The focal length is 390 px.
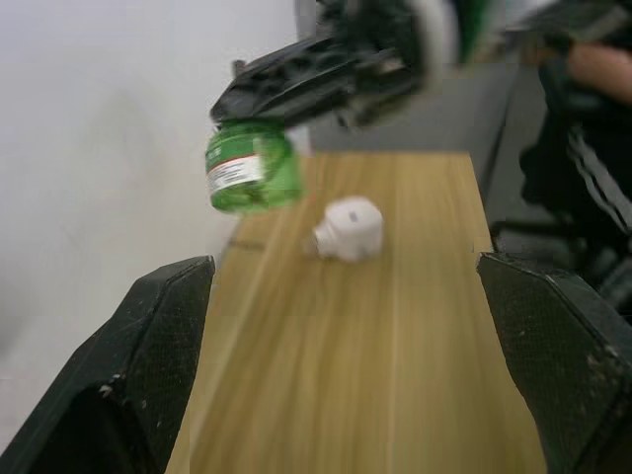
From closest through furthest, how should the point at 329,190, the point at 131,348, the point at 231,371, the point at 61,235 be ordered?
1. the point at 131,348
2. the point at 61,235
3. the point at 231,371
4. the point at 329,190

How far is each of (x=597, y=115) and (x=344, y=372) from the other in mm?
881

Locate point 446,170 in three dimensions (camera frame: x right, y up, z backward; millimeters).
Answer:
(180, 89, -533)

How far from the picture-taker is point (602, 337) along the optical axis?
62mm

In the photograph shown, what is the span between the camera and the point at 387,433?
0.877 ft

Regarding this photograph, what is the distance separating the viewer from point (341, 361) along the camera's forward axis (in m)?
0.316

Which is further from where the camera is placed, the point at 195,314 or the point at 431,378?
the point at 431,378

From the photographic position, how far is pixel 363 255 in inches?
16.11

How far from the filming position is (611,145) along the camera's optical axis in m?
0.844

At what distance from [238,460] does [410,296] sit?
0.198 m

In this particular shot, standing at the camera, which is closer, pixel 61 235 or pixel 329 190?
pixel 61 235

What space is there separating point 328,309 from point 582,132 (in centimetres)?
85.3

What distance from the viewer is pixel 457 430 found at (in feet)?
0.865

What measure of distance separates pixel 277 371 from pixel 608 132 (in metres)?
0.922

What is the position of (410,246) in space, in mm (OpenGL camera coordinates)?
(102, -12, -420)

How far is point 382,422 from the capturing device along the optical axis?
0.898 feet

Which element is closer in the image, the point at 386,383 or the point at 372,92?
the point at 372,92

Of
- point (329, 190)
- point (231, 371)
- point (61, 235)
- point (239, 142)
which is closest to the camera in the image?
point (239, 142)

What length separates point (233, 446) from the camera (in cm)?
27.2

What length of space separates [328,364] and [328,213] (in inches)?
6.29

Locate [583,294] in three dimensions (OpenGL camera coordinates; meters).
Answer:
(0.049, -0.011, -0.071)

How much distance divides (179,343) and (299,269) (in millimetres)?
333

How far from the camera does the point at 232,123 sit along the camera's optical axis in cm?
17.0
